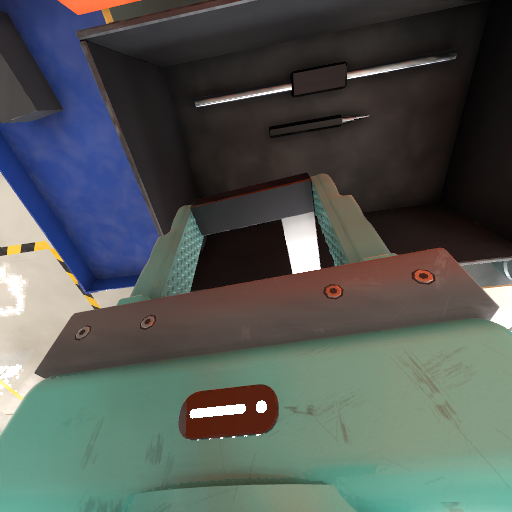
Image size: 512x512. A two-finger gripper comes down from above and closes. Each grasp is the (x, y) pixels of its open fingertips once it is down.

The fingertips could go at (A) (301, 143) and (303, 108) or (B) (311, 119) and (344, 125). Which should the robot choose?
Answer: A

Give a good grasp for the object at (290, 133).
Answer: [[317, 105], [318, 141]]

